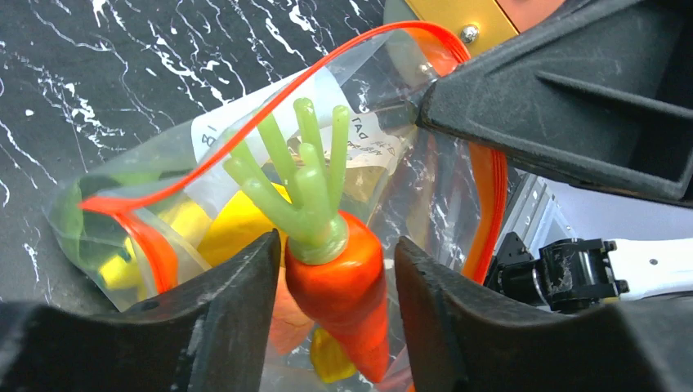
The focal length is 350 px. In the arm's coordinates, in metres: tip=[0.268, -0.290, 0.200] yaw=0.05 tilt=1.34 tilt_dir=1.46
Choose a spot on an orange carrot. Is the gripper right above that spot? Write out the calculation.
Orange carrot: at (337, 287)
Where the gripper would land: (208, 297)
Error right in the picture ≈ -0.011 m, ignoring height (the point only appears right of the landing spot because of the viewpoint)
Error up in the picture ≈ -0.022 m, ignoring height (the point only appears above the landing spot because of the viewpoint)
Picture right, in the arm's axes = (cos(yaw), sin(yaw)) = (cos(0.05), sin(0.05)) = (0.999, 0.050)
Picture up, in the arm's axes = (-sin(yaw), cos(yaw)) = (-0.050, 0.999)
Move = error right × picture right + error up × picture up = -0.011 × (0.999, 0.050) + (-0.022) × (-0.050, 0.999) = (-0.010, -0.023) m
Goal = tip + move = (0.268, -0.290) + (-0.010, -0.023) = (0.258, -0.313) m
Distance to move = √((-0.010)² + (-0.023)²) = 0.025 m
Lined up (within 0.02 m)? 0.025 ≥ 0.02, so no
